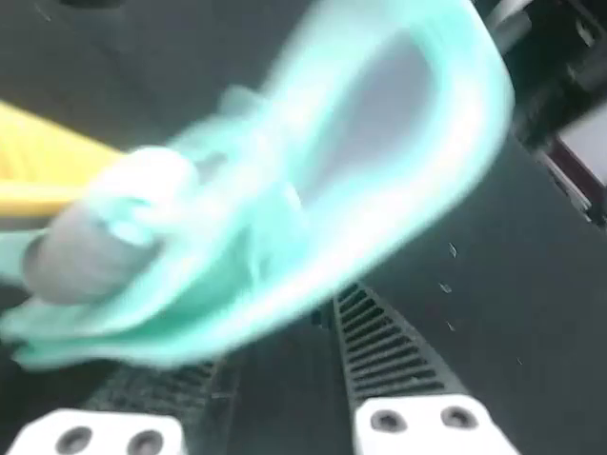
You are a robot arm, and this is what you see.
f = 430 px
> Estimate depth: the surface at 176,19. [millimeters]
319 millimeters.
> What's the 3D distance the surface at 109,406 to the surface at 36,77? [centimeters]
27.0 centimeters.
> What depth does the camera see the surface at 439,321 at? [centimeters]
30.3 centimeters.
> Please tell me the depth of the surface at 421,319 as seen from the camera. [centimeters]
29.9 centimeters.
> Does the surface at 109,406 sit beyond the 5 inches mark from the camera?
No.
